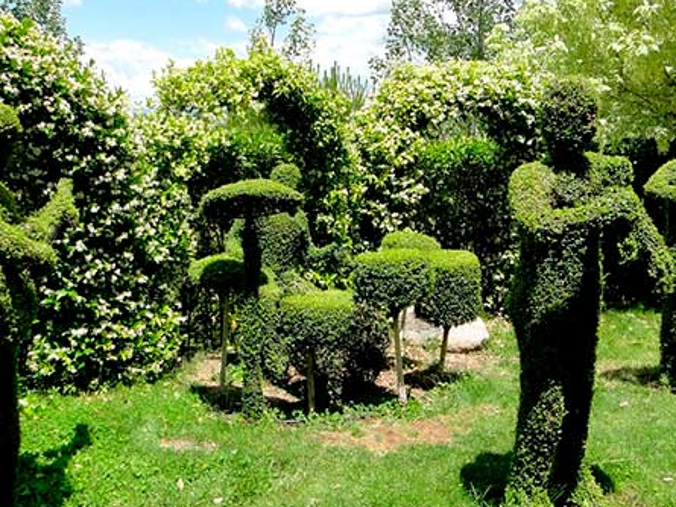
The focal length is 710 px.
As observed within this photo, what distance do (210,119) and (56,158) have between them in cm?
227

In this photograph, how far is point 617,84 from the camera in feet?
44.4

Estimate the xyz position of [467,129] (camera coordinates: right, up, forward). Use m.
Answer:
(2.22, 2.13, 12.27)

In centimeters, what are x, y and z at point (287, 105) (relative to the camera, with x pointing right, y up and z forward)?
(-68, 201, 965)

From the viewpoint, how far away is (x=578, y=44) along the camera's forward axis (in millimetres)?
13784

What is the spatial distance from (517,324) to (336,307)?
2482 mm

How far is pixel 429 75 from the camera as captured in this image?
1125 cm

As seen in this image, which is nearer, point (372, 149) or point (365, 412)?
point (365, 412)

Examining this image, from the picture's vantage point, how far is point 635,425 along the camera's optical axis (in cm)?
721

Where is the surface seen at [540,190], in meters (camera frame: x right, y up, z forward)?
(1.42, 0.44, 5.02)

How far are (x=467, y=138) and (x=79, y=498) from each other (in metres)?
8.39

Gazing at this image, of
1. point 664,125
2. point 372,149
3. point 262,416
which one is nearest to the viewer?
point 262,416

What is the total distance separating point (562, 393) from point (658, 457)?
1916mm

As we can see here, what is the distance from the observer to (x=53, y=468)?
6.00m

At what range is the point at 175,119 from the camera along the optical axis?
9.11 meters

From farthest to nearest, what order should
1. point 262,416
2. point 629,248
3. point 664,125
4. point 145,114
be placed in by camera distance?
point 664,125 > point 145,114 > point 262,416 > point 629,248

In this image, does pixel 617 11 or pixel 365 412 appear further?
pixel 617 11

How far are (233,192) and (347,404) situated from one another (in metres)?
2.82

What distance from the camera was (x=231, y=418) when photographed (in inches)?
293

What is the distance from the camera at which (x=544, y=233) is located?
16.0 feet

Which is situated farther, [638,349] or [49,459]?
[638,349]

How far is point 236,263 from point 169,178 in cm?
200

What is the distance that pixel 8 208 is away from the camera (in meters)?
4.89
